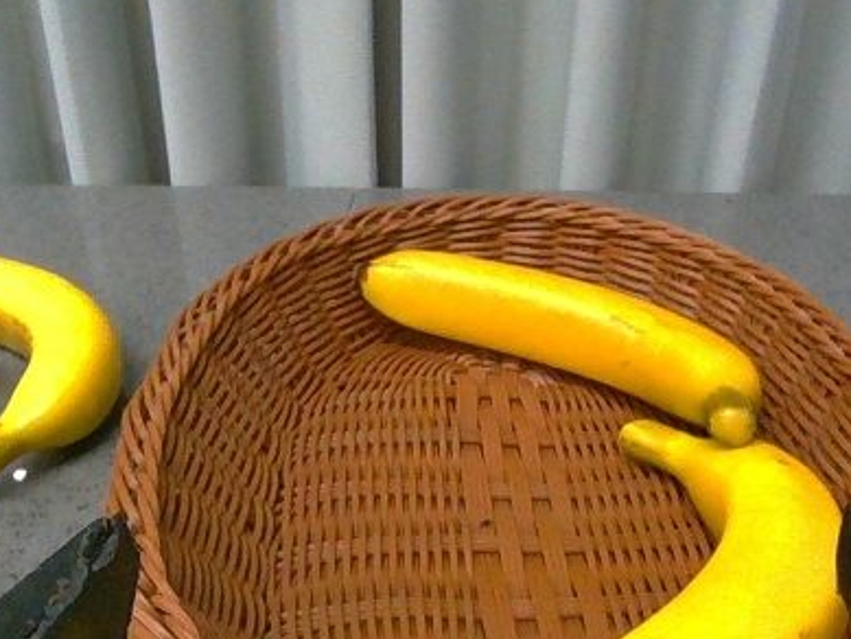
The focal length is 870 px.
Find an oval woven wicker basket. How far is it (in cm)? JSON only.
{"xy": [397, 528], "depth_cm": 31.2}
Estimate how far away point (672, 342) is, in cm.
34.5
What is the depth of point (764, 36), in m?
0.582
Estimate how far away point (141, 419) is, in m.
0.280
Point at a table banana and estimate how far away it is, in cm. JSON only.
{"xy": [604, 335], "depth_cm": 36.3}
